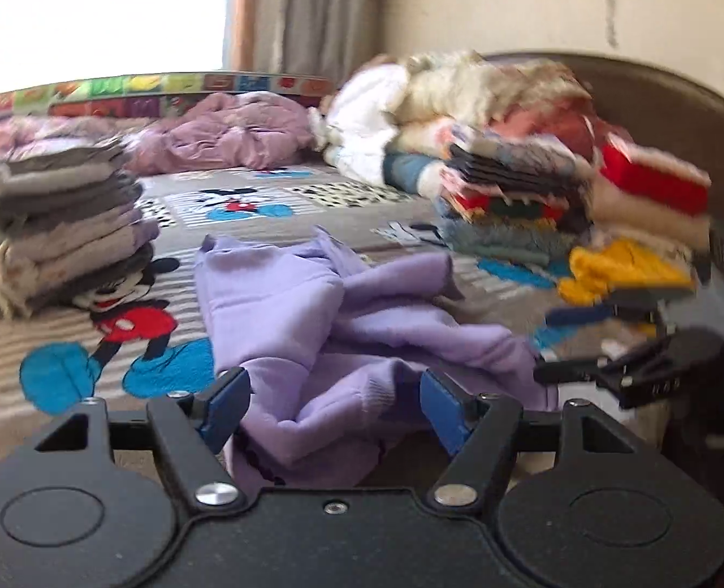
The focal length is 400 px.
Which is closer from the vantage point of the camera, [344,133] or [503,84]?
[503,84]

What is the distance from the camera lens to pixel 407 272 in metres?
0.389

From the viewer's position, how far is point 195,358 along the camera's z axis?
32.9 centimetres

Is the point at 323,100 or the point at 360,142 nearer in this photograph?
the point at 360,142

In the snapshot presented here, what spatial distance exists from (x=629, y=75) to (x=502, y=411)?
1396 mm

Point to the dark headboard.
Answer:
(687, 113)

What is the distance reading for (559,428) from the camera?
84 millimetres

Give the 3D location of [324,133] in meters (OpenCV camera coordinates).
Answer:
(-0.141, -0.623, 1.481)

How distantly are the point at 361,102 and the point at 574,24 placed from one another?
0.880 metres

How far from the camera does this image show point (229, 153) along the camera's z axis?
1.403 m

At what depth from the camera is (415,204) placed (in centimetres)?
95.3

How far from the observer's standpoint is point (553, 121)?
865 millimetres

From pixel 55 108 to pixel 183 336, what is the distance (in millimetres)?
1576

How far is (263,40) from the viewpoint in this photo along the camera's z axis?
1601 mm

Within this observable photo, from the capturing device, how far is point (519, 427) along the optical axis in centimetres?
8.8

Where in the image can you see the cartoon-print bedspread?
(238, 205)

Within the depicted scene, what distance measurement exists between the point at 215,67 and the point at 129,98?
48.6 centimetres

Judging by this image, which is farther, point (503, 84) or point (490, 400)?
point (503, 84)

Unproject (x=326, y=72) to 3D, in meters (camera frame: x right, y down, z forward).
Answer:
(-0.166, -1.115, 1.808)
